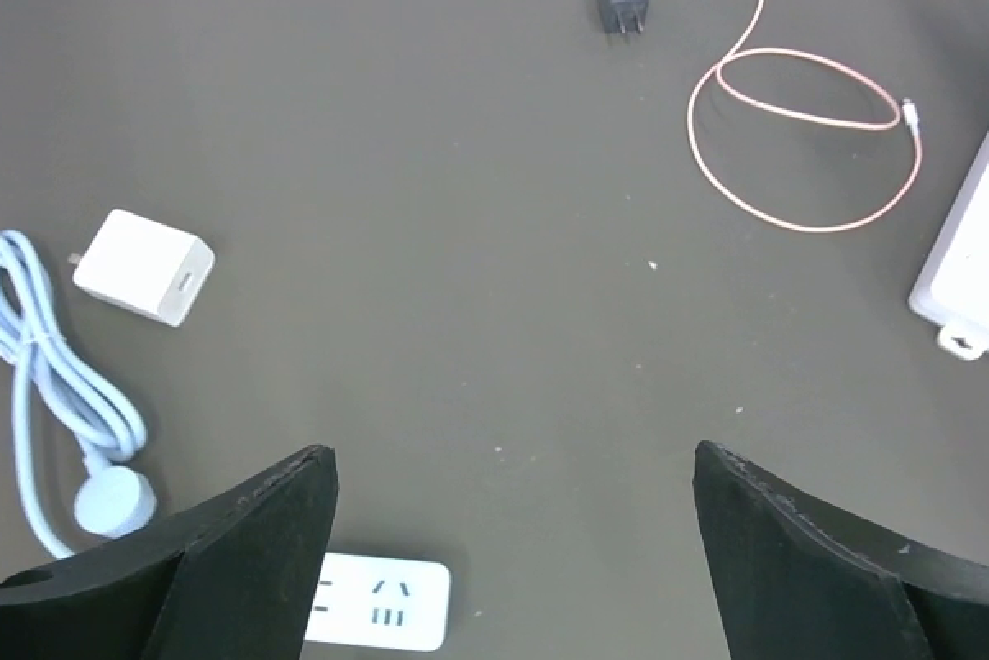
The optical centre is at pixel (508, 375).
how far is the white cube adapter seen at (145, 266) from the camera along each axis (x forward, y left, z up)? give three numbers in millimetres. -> (377, 216, 64)
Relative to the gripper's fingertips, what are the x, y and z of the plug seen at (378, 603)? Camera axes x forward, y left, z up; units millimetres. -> (180, 68, -98)
